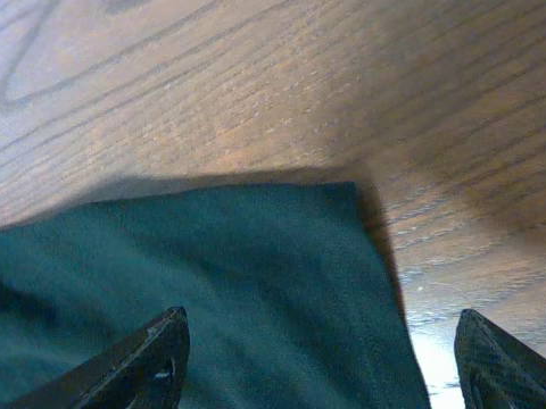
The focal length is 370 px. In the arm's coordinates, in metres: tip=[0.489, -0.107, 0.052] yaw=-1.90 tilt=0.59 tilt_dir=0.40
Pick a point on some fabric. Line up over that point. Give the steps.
Fabric: at (255, 255)
Spot straight below the gripper: (381, 289)
Error right in the image: about -0.060 m
Error up in the image: about 0.010 m
Image right, in the arm's axes = (cos(yaw), sin(yaw)) = (cos(-1.90), sin(-1.90)) = (-0.323, -0.946)
Image up, in the arm's axes = (-sin(yaw), cos(yaw)) = (0.946, -0.323)
Move = error right * image right + error up * image up = -0.060 * (-0.323, -0.946) + 0.010 * (0.946, -0.323) = (0.029, 0.054) m
Target = tip + move = (0.489, -0.107) + (0.029, 0.054) = (0.518, -0.053) m
Length of the move = sqrt(0.029^2 + 0.054^2) = 0.061 m
Lined up before moving (within 0.02 m)? 0.061 >= 0.02, so no
